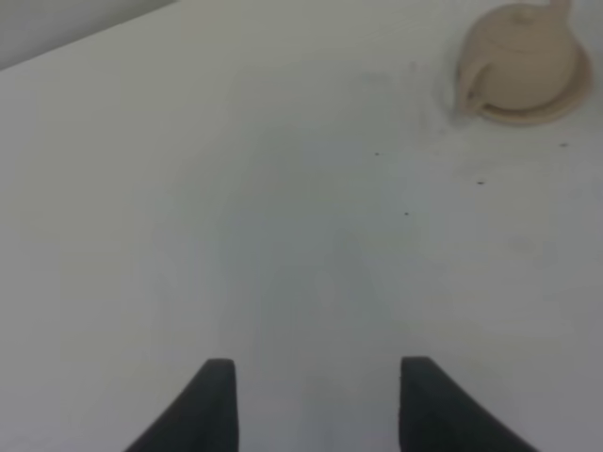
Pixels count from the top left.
Tell me the sideways distance I'd have to cover to line up with the pale tan dome-shaped clay teapot. In mm, please. Use signs: + is right. 164
How should the jaws travel relative to themselves to get to the domed lid, in mm? Count right and down and forward as positive. [167, -45, 364]
The saucer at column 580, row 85 — how far ahead of the fingertips along the approach axis, in mm? 366
How far left/right must the TCP travel to sit in line with the saucer, in mm? Positive means right. 218
How far ahead of your fingertips is the pale tan dome-shaped clay teapot, counting only the way the gripper faces, in mm? 356
In the gripper's camera frame: up or down to point at the pale tan dome-shaped clay teapot? up
